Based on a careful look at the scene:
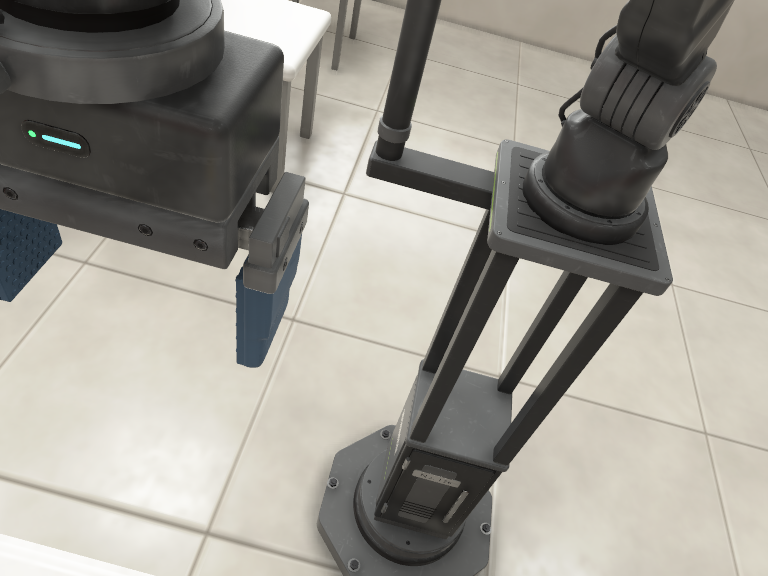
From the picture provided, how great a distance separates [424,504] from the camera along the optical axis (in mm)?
1047

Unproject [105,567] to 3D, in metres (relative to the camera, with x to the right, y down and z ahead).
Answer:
(-0.215, 0.216, 0.443)

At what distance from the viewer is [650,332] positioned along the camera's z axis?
6.044ft

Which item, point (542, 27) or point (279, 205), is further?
point (542, 27)

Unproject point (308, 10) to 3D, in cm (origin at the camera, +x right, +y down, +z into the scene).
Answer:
(-24.5, -90.0, 186.3)

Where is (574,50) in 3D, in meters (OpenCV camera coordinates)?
(1.056, -1.316, 3.186)

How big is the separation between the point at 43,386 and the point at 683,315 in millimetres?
1896

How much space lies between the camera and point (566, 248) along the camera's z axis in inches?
22.85

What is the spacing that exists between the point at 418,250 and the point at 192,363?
807 millimetres

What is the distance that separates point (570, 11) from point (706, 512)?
8.517 ft

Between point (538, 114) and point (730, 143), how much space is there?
1021mm

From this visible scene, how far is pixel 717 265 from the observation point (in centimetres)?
215.3

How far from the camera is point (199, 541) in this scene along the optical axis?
117.7 centimetres

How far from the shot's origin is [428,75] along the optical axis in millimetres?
2732

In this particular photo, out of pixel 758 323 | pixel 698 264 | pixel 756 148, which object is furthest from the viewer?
pixel 756 148

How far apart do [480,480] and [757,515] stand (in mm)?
985

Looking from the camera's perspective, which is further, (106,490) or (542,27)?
(542,27)

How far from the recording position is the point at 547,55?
3.153m

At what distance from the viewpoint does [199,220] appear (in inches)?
6.73

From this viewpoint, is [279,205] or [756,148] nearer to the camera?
[279,205]

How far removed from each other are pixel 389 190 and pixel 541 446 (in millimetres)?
1042

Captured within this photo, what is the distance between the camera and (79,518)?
3.818 feet

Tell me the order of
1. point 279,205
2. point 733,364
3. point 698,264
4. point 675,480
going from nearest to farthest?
point 279,205
point 675,480
point 733,364
point 698,264
